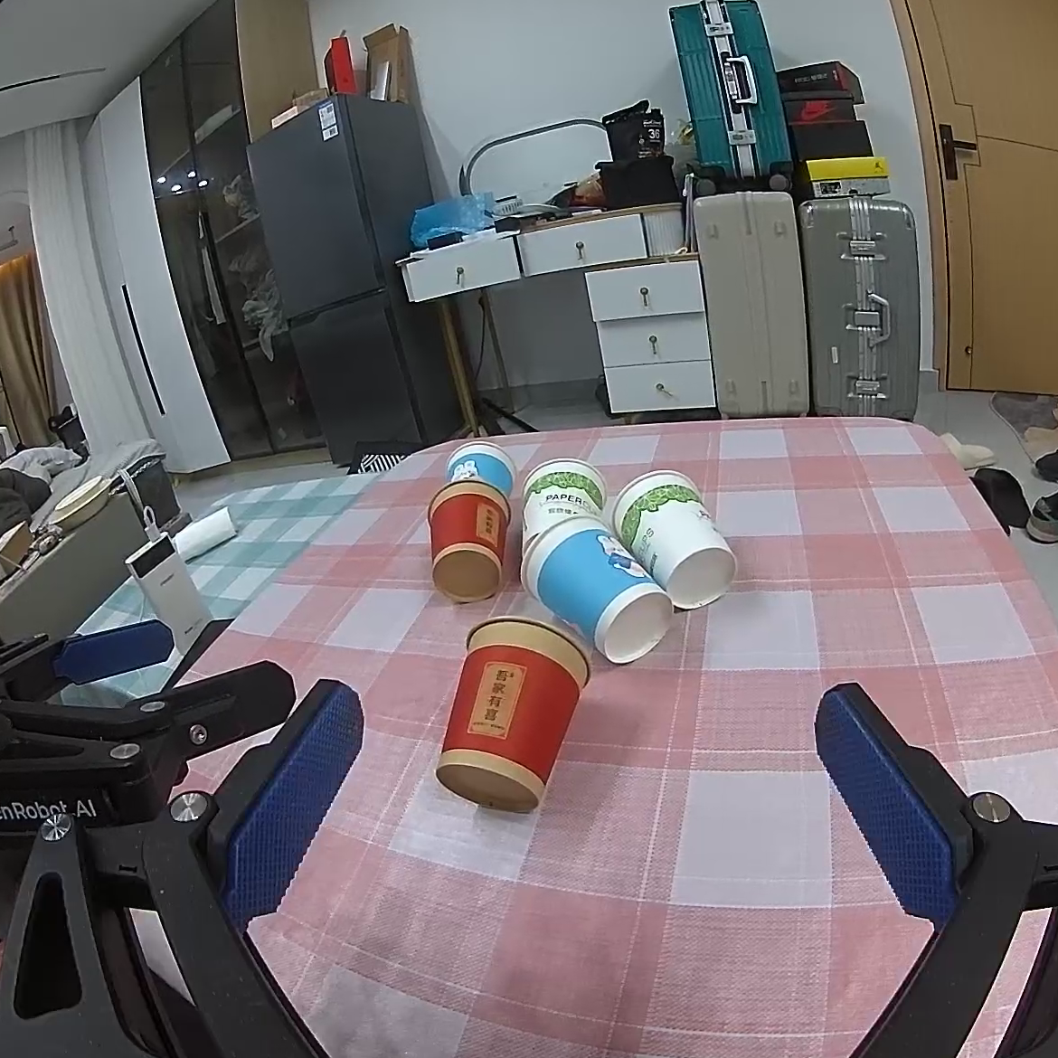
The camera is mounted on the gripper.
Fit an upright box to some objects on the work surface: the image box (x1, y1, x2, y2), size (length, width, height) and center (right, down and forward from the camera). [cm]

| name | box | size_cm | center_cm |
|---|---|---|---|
| red paper cup | [437, 617, 590, 812] | [8.3, 5.7, 7.1] | [-0.5, 10.4, 27.3] |

